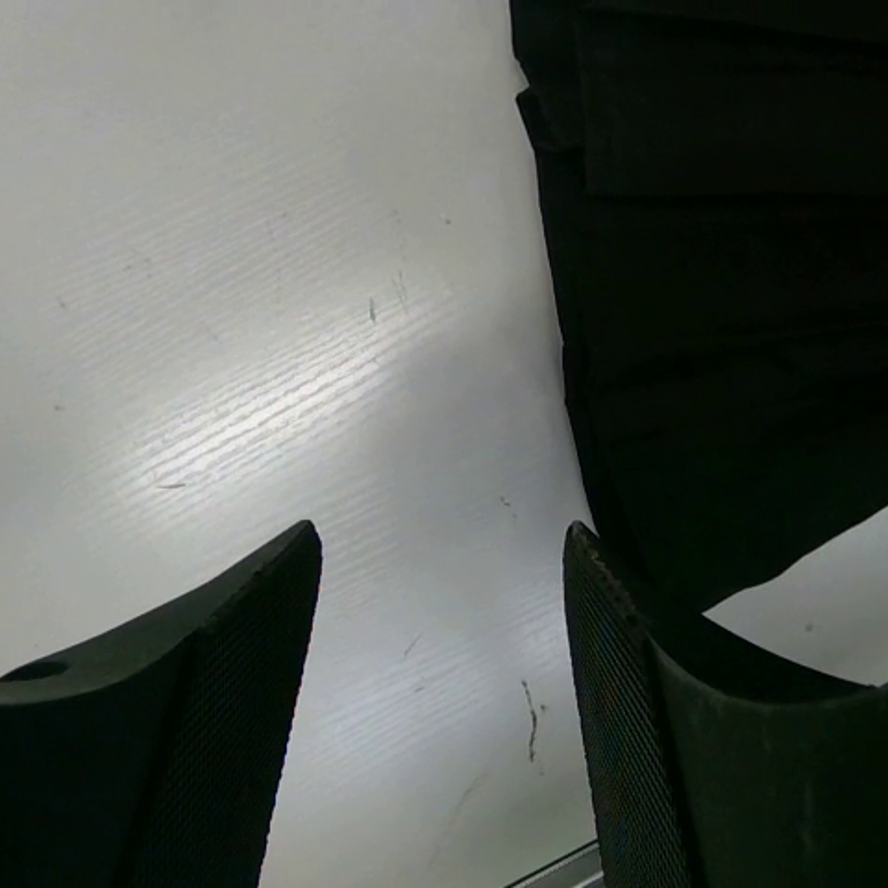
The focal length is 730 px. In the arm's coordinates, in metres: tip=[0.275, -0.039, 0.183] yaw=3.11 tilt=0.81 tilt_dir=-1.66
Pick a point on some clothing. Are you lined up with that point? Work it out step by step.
Clothing: pixel (761, 280)
Where the gripper would land if lowered straight down: (429, 459)
Gap right in the picture ≈ 0.139 m
Gap up in the picture ≈ 0.077 m
Picture right, in the arm's axes = (cos(yaw), sin(yaw)) = (cos(3.11), sin(3.11)) = (-1.000, 0.032)
Picture up, in the arm's axes = (-sin(yaw), cos(yaw)) = (-0.032, -1.000)
Move = gap right × picture right + gap up × picture up = 0.139 × (-1.000, 0.032) + 0.077 × (-0.032, -1.000) = (-0.141, -0.073) m
New position = tip + move = (0.275, -0.039) + (-0.141, -0.073) = (0.134, -0.112) m
Distance to move = √((-0.141)² + (-0.073)²) = 0.159 m
Lined up (within 0.02 m)? 0.159 ≥ 0.02, so no
